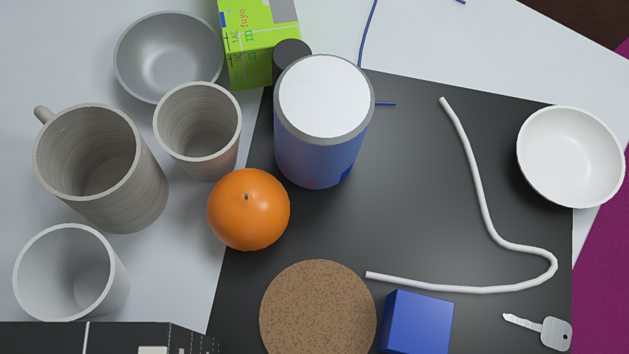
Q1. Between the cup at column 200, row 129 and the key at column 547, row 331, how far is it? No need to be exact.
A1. 34 centimeters

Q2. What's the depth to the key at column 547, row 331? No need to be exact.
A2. 44 centimeters

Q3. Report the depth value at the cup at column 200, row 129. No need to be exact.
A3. 47 centimeters

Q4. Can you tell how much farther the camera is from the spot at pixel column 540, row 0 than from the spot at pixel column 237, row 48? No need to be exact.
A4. 35 centimeters

